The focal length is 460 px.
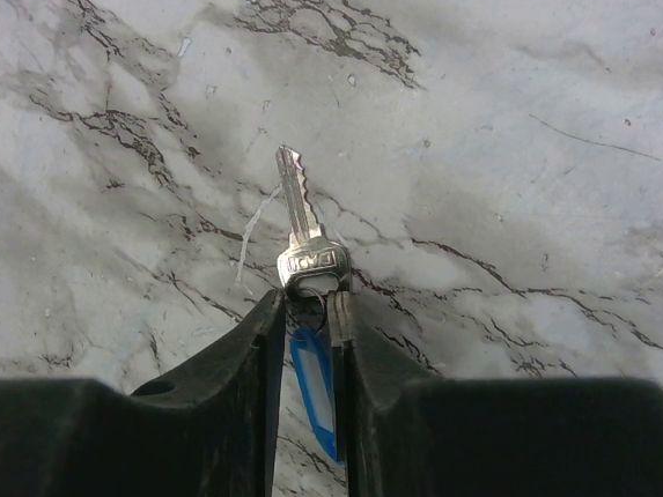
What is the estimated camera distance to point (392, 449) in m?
0.041

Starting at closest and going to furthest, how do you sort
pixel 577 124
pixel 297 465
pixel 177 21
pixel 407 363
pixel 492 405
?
pixel 492 405
pixel 407 363
pixel 577 124
pixel 177 21
pixel 297 465

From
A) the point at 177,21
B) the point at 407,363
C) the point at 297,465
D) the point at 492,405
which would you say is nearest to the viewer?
the point at 492,405

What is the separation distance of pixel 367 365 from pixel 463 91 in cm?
8.7

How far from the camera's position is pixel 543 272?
0.134m

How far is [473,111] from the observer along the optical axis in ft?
0.429

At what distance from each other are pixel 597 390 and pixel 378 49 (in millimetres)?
121

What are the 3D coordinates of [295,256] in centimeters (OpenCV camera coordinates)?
(-1.2, 0.2, 14.6)

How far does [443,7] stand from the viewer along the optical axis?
0.127 metres

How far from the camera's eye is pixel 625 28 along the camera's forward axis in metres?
0.117

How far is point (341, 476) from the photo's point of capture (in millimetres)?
63

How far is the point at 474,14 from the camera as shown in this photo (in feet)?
0.412

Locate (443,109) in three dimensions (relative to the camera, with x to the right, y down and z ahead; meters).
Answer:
(0.033, -0.041, 0.133)

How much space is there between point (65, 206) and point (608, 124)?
188mm

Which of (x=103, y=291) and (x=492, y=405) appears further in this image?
(x=103, y=291)

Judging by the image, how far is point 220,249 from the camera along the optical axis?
0.161m

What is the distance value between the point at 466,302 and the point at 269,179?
7.5cm

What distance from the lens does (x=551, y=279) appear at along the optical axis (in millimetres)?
134

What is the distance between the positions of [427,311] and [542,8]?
0.092m

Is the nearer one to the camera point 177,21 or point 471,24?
point 471,24

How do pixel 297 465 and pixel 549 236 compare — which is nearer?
pixel 549 236

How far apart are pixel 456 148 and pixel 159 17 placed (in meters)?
0.108

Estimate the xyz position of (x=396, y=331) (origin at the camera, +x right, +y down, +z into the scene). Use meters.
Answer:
(0.021, 0.027, 0.150)
